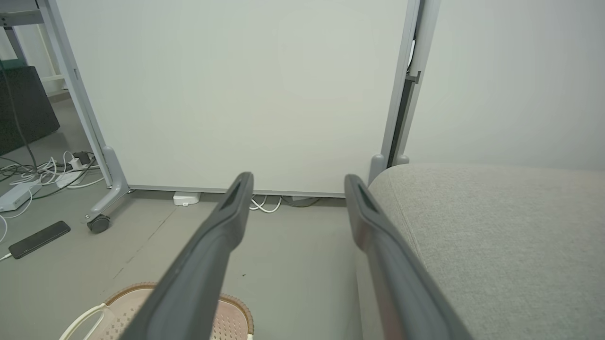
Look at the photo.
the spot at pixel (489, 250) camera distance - 0.259 meters.
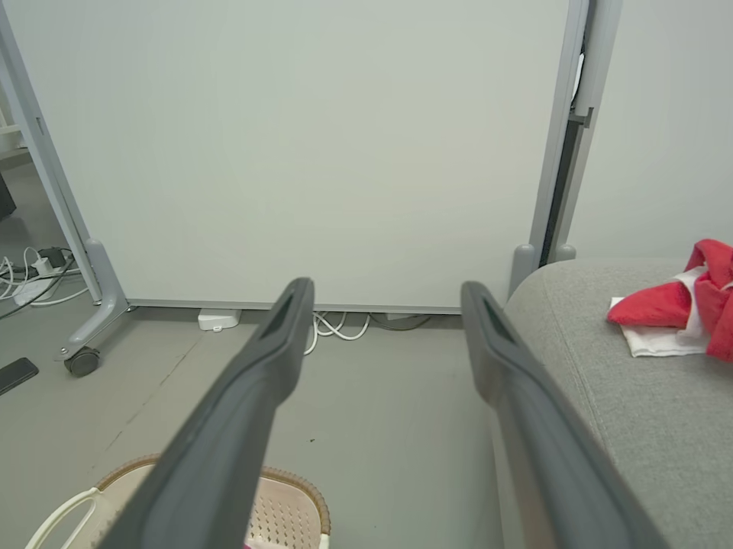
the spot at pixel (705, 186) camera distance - 0.618 meters.
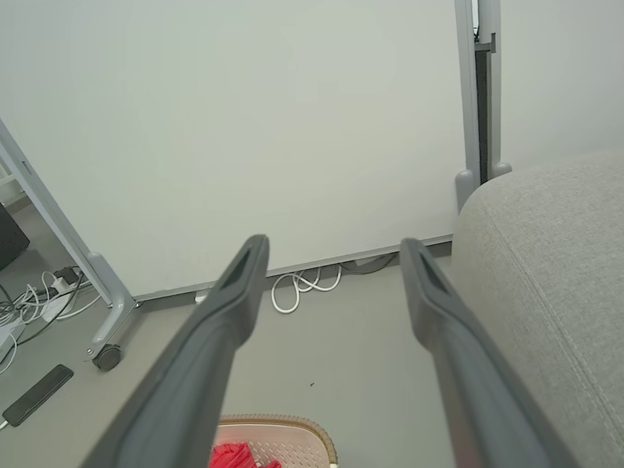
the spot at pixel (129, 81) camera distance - 0.664 meters.
